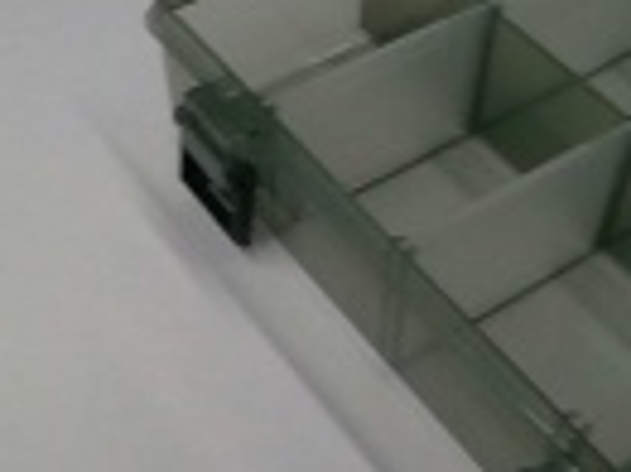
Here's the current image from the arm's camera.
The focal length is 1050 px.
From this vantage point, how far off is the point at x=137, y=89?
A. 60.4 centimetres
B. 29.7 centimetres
B.
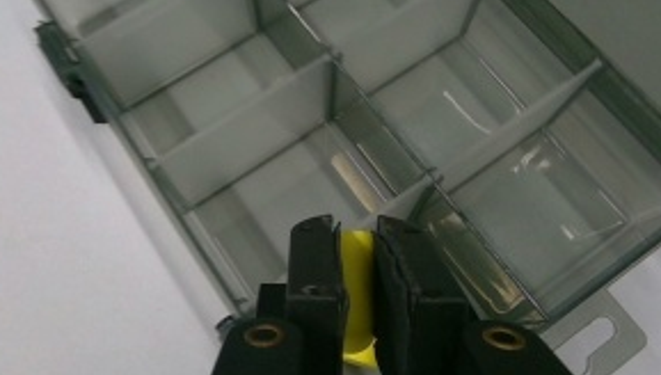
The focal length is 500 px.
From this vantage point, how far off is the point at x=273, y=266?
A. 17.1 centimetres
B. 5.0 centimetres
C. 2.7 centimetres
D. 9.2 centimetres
A.
